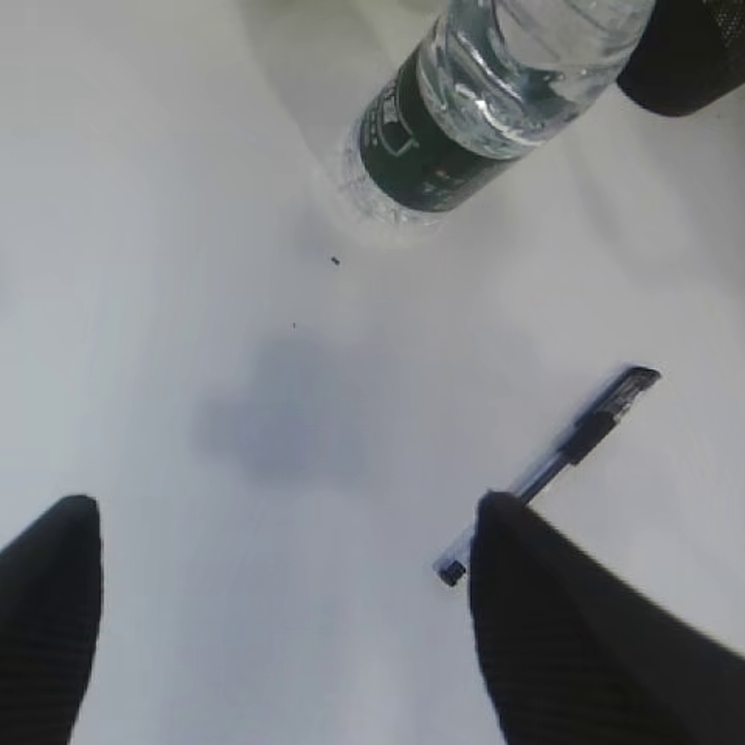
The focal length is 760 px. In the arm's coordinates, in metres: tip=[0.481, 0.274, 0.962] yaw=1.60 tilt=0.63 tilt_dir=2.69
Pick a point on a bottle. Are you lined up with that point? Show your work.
Bottle: pixel (506, 70)
Spot straight below the gripper: (126, 509)
Gap right in the image ~ 0.098 m
Gap up in the image ~ 0.140 m
Image right, in the arm's axes = (cos(yaw), sin(yaw)) = (cos(1.60), sin(1.60)) = (-0.029, 1.000)
Image up, in the arm's axes = (-sin(yaw), cos(yaw)) = (-1.000, -0.029)
Move = gap right * image right + gap up * image up = 0.098 * (-0.029, 1.000) + 0.140 * (-1.000, -0.029) = (-0.143, 0.094) m
New position = tip + move = (0.481, 0.274) + (-0.143, 0.094) = (0.338, 0.368) m
Distance to move = sqrt((-0.143)**2 + 0.094**2) = 0.171 m
Lined up (within 0.02 m)? 0.171 >= 0.02, so no
